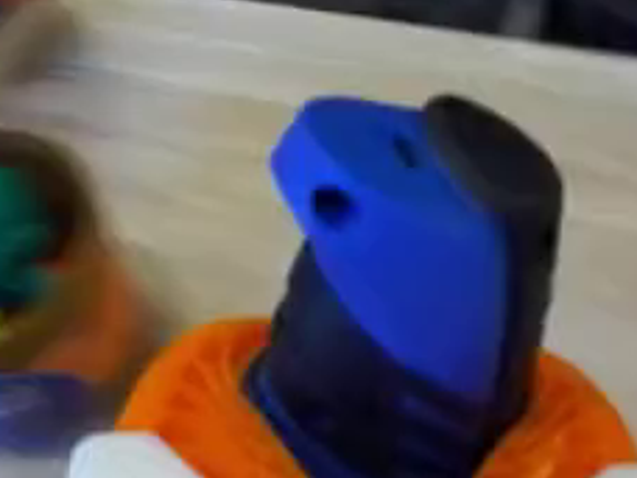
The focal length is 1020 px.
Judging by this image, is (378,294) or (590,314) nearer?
(378,294)

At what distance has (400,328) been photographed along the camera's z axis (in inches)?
6.36

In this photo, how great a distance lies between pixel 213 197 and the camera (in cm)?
60.6

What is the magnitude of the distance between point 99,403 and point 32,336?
0.08 meters

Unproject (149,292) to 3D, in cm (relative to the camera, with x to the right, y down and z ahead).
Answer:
(-9.2, 3.0, 56.6)

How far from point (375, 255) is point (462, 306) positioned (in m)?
0.02

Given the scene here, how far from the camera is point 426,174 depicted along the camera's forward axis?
16.2 centimetres

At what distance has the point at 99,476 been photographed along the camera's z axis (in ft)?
0.50

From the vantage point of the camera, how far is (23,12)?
69.5 centimetres

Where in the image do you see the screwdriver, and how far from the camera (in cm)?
(403,289), 16.0 cm

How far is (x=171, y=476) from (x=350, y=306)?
3.8 centimetres

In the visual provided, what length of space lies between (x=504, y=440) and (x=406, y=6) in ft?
6.27

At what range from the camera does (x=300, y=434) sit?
170 mm

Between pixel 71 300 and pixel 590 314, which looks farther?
pixel 590 314

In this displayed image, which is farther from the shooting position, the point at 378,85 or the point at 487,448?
the point at 378,85

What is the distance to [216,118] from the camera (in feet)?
2.13

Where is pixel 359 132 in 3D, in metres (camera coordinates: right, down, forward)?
(0.007, -0.017, 0.166)

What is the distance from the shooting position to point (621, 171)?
570 millimetres
